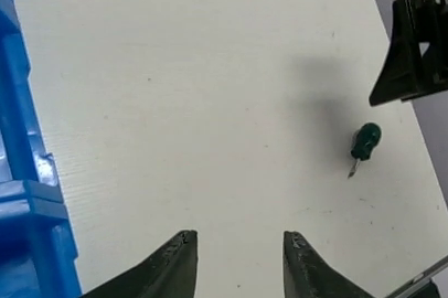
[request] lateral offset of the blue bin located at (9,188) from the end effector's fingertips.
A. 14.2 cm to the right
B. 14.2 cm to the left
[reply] B.
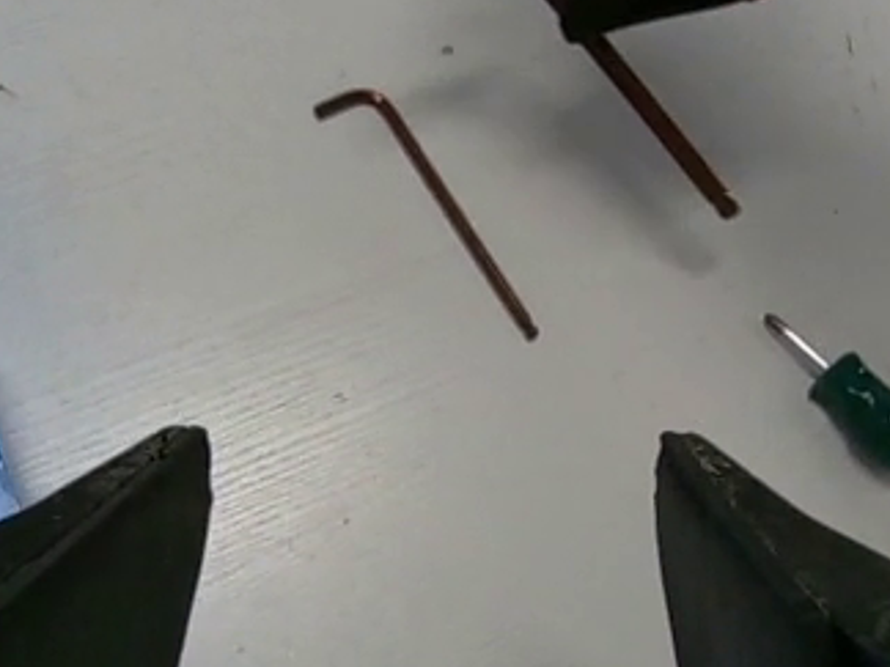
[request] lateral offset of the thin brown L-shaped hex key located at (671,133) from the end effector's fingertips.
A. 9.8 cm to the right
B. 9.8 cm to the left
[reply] A.
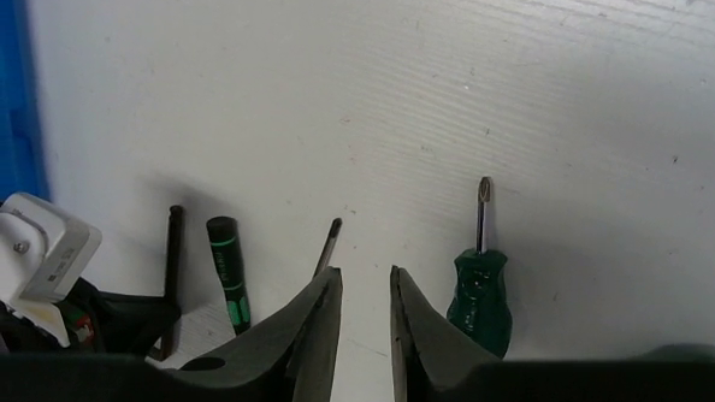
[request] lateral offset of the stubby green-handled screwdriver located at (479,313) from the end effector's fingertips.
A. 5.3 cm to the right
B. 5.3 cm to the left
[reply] A.
